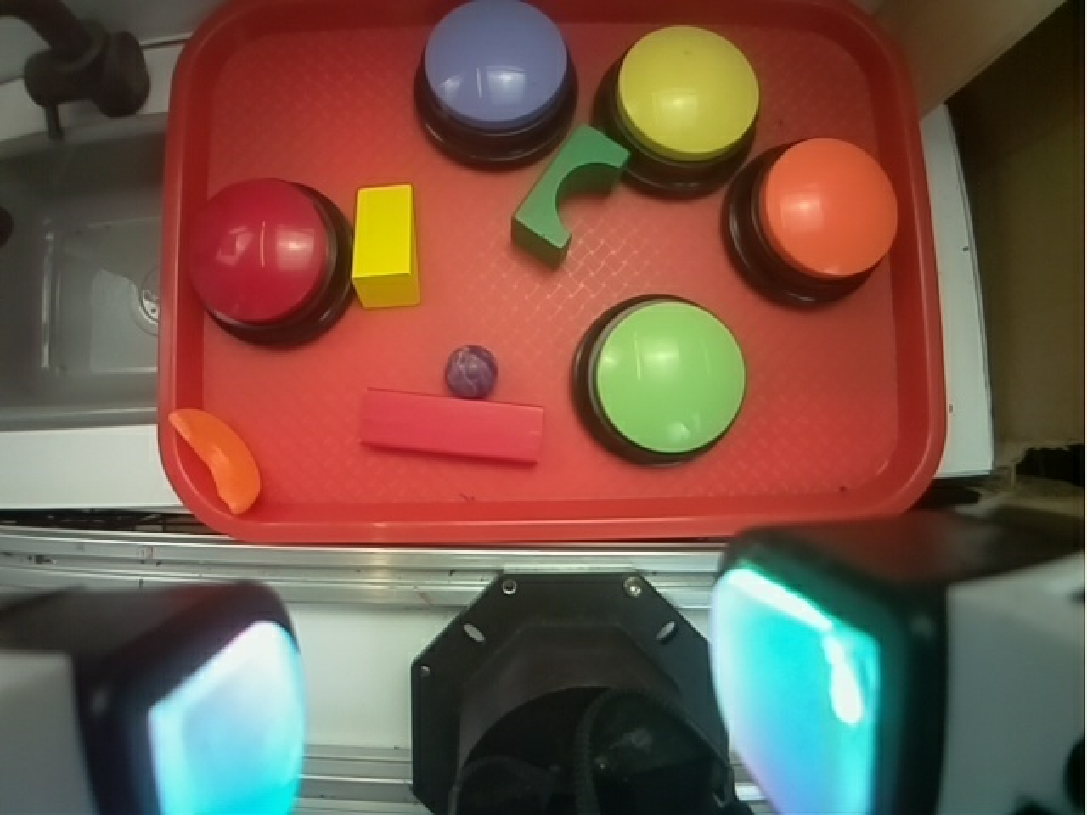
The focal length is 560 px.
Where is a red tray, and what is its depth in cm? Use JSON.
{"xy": [848, 460], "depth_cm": 29.3}
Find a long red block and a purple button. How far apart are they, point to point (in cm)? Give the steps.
Long red block: at (454, 425), depth: about 27.8 cm
Purple button: at (495, 67), depth: about 26.6 cm
Gap in the image plane: about 17.6 cm
Depth gap = 27.8 - 26.6 = 1.2 cm
Distance = sqrt(gap in the image plane^2 + depth gap^2) = sqrt(17.6^2 + 1.2^2) = 17.6 cm
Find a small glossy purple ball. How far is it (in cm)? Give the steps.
Location: (471, 370)
Edge pixels: (471, 345), (471, 398)
Apparent span = 398 - 345 = 53 px
True span: about 2.5 cm
Depth = focal length * true span / apparent span = 560 * 2.5 / 53 = 26.4 cm
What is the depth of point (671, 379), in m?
0.258
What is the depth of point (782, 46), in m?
0.306
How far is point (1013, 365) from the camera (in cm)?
29.7
